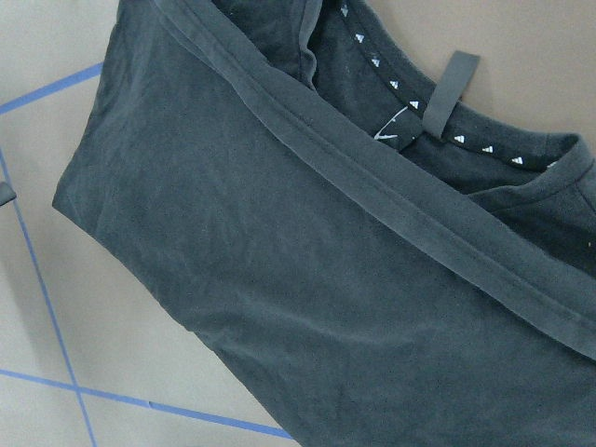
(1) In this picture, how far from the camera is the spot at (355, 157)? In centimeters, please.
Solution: 30.5 cm
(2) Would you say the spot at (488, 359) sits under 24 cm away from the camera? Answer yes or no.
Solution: no
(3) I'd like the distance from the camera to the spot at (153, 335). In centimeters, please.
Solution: 49.8 cm
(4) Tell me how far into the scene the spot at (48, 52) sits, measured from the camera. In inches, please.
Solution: 17.8 in
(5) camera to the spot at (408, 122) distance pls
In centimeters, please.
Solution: 29.6 cm
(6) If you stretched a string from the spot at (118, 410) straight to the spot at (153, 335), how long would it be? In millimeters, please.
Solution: 159 mm
